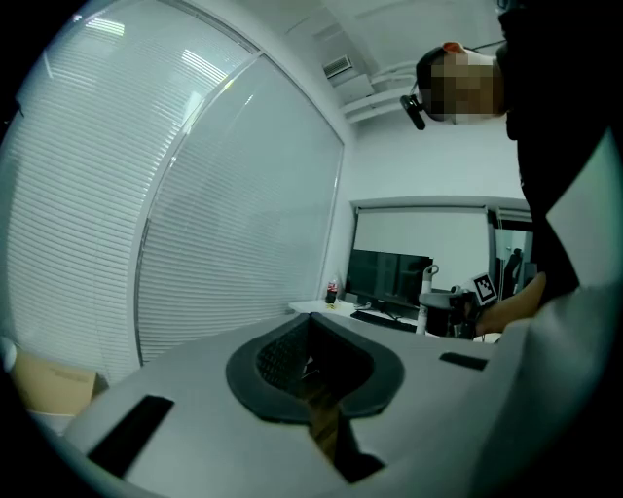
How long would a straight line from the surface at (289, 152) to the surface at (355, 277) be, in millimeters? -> approx. 1028 mm
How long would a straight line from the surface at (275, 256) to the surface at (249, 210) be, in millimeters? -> approx. 304 mm
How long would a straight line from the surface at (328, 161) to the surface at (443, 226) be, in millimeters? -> approx. 1163 mm
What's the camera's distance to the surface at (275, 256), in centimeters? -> approx. 85.7 cm
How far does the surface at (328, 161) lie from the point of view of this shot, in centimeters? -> approx. 119.1 cm
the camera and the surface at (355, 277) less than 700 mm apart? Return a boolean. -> false
